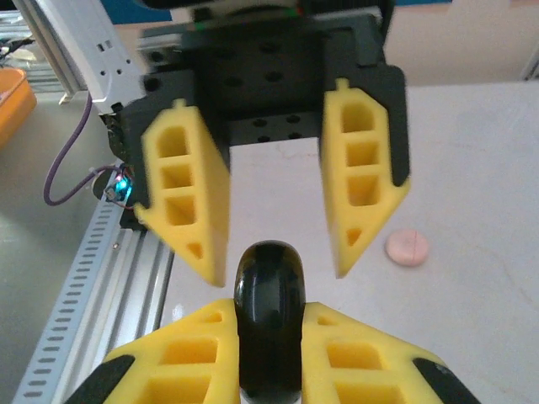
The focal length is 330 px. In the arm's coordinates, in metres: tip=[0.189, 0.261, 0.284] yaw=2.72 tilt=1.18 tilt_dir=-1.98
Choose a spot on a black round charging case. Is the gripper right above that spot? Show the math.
Black round charging case: at (269, 287)
Going straight down, the gripper lands at: (272, 320)
Offset right in the picture ≈ -0.001 m
Offset up in the picture ≈ 0.002 m
Picture right, in the arm's axes = (cos(yaw), sin(yaw)) = (cos(2.72), sin(2.72)) = (-0.912, 0.409)
Picture up, in the arm's axes = (-sin(yaw), cos(yaw)) = (-0.409, -0.912)
Move = offset right × picture right + offset up × picture up = -0.001 × (-0.912, 0.409) + 0.002 × (-0.409, -0.912) = (0.000, -0.002) m
Goal = tip + move = (0.189, 0.261) + (0.000, -0.002) = (0.189, 0.259) m
Distance to move = √(0.000² + (-0.002)²) = 0.002 m
Lined up (within 0.02 m)? 0.002 < 0.02, so yes
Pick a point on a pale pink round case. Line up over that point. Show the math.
Pale pink round case: at (406, 247)
Going straight down, the gripper lands at: (272, 320)
Offset right in the picture ≈ 0.156 m
Offset up in the picture ≈ 0.186 m
Picture right, in the arm's axes = (cos(yaw), sin(yaw)) = (cos(2.72), sin(2.72)) = (-0.912, 0.409)
Picture up, in the arm's axes = (-sin(yaw), cos(yaw)) = (-0.409, -0.912)
Move = offset right × picture right + offset up × picture up = 0.156 × (-0.912, 0.409) + 0.186 × (-0.409, -0.912) = (-0.218, -0.106) m
Goal = tip + move = (0.189, 0.261) + (-0.218, -0.106) = (-0.029, 0.155) m
Distance to move = √((-0.218)² + (-0.106)²) = 0.242 m
Lined up before the move (within 0.02 m)? 0.242 ≥ 0.02, so no
